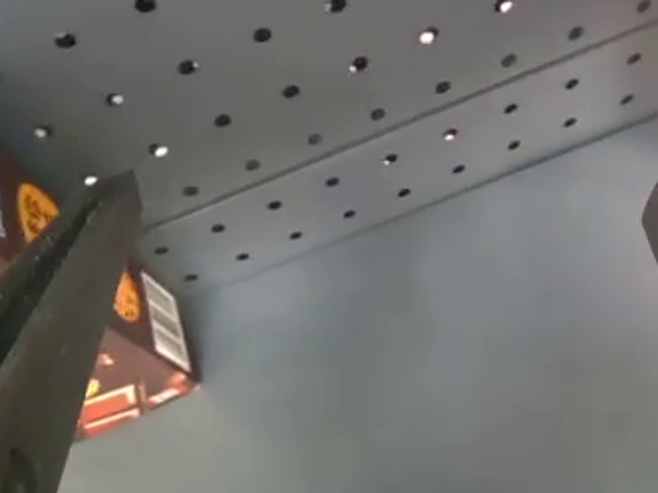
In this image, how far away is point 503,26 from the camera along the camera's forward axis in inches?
8.47

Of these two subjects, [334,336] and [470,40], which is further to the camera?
[334,336]

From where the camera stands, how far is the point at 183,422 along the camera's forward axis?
271 millimetres

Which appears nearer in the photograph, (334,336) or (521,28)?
(521,28)

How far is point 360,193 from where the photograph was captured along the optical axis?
26.7cm

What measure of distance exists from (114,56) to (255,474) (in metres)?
0.161

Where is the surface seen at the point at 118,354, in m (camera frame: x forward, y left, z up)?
(0.232, 0.074, -0.038)

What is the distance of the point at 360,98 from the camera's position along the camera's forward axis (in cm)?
22.6

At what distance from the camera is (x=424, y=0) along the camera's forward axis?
0.654 feet

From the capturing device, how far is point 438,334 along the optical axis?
0.852 ft

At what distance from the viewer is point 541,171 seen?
0.279 meters

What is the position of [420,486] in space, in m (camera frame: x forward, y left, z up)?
(0.235, -0.033, -0.086)

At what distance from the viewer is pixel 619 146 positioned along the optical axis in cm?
27.5

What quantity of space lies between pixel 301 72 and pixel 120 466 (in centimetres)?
17.5

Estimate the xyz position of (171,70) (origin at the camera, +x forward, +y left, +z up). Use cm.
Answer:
(19.7, 4.7, 5.3)

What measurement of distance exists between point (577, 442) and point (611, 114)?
133 mm

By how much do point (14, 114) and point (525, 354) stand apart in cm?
19.4

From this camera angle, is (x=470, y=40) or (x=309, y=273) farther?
(x=309, y=273)

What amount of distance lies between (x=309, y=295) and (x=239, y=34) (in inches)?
4.89

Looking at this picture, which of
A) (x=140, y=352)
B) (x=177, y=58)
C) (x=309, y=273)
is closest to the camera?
(x=177, y=58)

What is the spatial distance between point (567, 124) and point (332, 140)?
0.103m

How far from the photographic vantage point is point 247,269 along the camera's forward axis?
289 mm

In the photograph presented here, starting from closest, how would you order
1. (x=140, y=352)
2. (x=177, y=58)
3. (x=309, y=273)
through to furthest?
(x=177, y=58) < (x=140, y=352) < (x=309, y=273)
